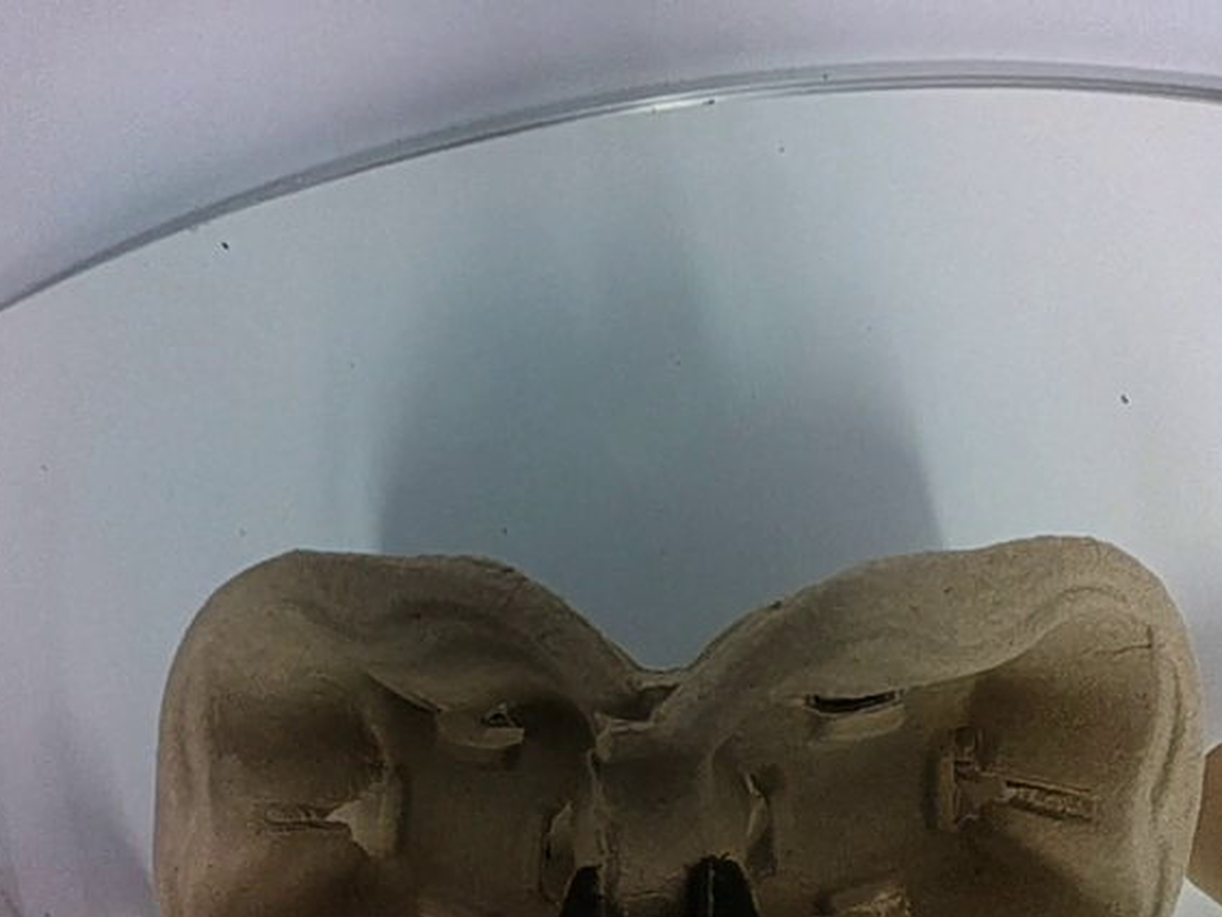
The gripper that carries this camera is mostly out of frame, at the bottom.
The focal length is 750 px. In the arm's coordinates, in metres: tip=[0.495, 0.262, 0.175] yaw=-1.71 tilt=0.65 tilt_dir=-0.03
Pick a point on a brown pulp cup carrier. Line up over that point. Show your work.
Brown pulp cup carrier: pixel (681, 735)
Spot straight below the gripper: (660, 901)
Error right in the image ~ 0.004 m
Error up in the image ~ 0.024 m
Image right, in the arm's axes = (cos(yaw), sin(yaw)) = (cos(-1.71), sin(-1.71)) = (-0.139, -0.990)
Image up, in the arm's axes = (-sin(yaw), cos(yaw)) = (0.990, -0.139)
Move = error right * image right + error up * image up = 0.004 * (-0.139, -0.990) + 0.024 * (0.990, -0.139) = (0.023, -0.007) m
New position = tip + move = (0.495, 0.262) + (0.023, -0.007) = (0.518, 0.255) m
Distance to move = sqrt(0.023**2 + (-0.007)**2) = 0.024 m
Lined up to begin with (within 0.02 m)? 0.024 >= 0.02, so no
